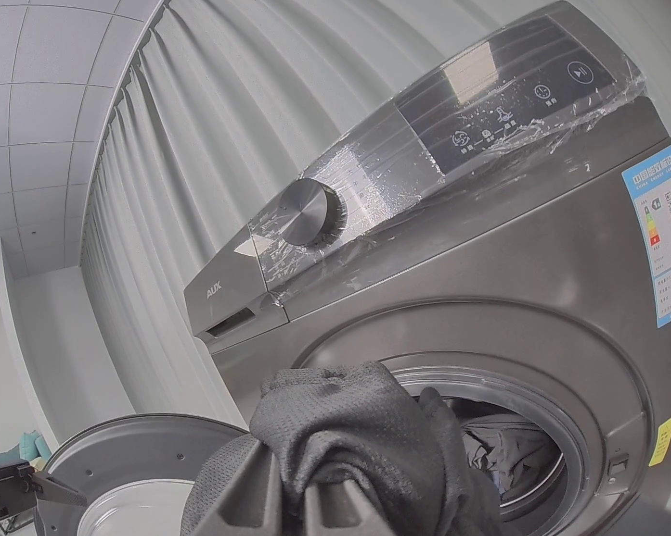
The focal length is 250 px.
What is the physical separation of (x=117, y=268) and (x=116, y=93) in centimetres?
156.7

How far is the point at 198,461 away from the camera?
22.3 cm

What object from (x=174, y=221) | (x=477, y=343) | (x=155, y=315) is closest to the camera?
(x=477, y=343)

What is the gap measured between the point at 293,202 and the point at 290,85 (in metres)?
0.843

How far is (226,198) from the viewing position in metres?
0.961

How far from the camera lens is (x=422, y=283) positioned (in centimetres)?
19.1

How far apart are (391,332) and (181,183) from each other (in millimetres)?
1322

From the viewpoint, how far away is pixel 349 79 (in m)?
0.671

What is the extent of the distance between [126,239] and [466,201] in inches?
86.55

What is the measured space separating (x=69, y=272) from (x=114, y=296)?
2.056 meters

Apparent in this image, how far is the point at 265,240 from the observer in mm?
257

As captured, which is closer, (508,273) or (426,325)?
(508,273)

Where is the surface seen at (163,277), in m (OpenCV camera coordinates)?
(-1.034, 0.036, 1.294)

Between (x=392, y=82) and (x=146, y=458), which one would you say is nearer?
(x=146, y=458)

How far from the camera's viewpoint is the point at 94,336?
2567 mm

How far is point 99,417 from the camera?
210.2cm

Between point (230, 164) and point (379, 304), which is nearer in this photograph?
point (379, 304)

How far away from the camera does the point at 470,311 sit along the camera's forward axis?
0.181m

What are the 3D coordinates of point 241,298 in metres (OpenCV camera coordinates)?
(-0.109, 0.035, 0.278)

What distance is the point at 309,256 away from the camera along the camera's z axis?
225 mm

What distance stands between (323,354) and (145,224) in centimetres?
165.4

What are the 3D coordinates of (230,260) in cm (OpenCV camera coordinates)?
(-12.9, -1.2, 29.3)

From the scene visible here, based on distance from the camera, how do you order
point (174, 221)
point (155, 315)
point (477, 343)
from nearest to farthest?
1. point (477, 343)
2. point (174, 221)
3. point (155, 315)
